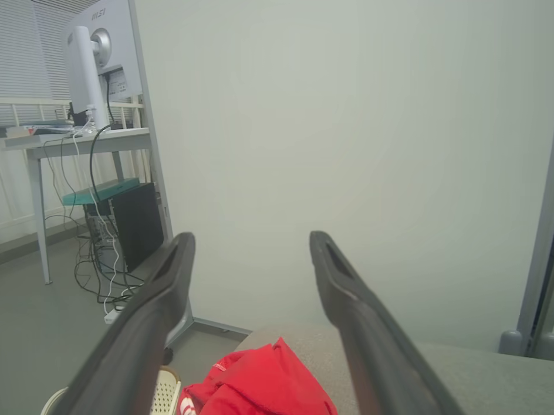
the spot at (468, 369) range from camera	0.410 m
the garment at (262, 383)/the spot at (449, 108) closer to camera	the garment at (262, 383)
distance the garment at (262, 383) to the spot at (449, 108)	0.612 m
